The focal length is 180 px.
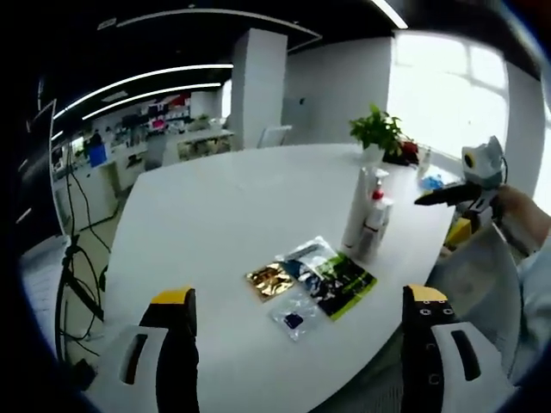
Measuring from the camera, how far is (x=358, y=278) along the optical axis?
293 millimetres

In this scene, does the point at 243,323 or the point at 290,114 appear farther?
the point at 290,114

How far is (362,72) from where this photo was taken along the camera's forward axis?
1948 millimetres

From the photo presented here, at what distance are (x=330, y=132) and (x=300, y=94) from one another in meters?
0.98

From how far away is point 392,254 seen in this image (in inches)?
13.77

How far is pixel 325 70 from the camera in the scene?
233.9 centimetres

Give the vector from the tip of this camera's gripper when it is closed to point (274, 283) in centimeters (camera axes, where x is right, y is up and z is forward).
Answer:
(-2.9, -6.7, 15.9)

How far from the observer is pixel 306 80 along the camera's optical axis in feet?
8.67

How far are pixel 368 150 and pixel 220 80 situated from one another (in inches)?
212.01

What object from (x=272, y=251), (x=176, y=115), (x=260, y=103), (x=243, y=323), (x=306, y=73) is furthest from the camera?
(x=176, y=115)

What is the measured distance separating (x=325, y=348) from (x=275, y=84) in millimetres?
3073

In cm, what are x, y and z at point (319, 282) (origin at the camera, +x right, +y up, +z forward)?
(4.4, -11.7, 28.5)

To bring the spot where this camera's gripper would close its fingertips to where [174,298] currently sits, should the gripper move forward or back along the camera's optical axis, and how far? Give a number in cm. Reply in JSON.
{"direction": "back", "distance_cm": 4.4}

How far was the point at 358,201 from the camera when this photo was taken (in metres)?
0.28

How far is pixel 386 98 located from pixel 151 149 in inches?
117.89

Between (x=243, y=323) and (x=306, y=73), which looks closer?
(x=243, y=323)

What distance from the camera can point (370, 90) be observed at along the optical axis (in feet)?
6.58

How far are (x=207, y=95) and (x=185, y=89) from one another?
0.74 metres

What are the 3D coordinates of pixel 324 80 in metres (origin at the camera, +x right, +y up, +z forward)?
(0.510, 2.185, 2.425)

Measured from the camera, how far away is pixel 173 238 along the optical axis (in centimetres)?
35.1

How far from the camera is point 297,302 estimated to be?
0.25m

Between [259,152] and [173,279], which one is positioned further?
[259,152]

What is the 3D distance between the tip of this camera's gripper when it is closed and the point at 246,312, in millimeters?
158

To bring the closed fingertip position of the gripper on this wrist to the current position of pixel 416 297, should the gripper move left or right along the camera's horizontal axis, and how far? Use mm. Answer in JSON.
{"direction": "right", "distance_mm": 72}

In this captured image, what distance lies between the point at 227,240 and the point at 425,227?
1.783 ft

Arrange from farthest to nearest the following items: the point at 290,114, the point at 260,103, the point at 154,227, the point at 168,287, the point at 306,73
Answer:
1. the point at 290,114
2. the point at 306,73
3. the point at 260,103
4. the point at 154,227
5. the point at 168,287

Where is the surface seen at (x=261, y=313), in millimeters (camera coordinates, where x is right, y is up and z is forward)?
(-46, -147, 233)
